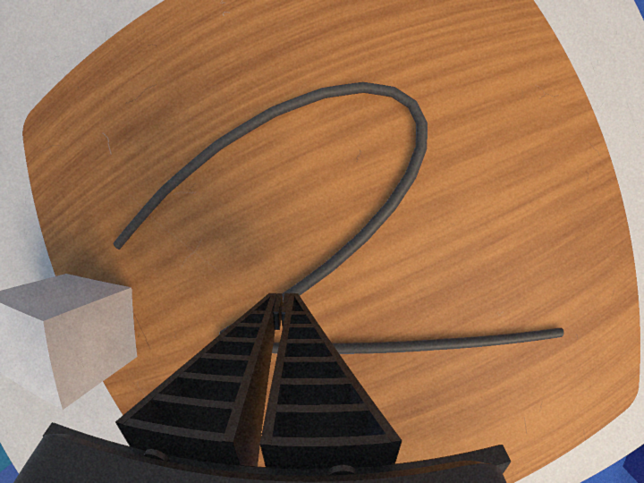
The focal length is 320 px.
How much distance separates the camera from the spot at pixel <427, 385>?
6.2 in
Camera-to-block at <65, 335> range?
4.4 in
How far off is the spot at pixel <510, 216> from whoever took this picture?
5.8 in
The spot at pixel <430, 309> is how far from the camera?
6.1 in
The spot at pixel <427, 385> is how far from the block at <65, 335>?
7.3 in
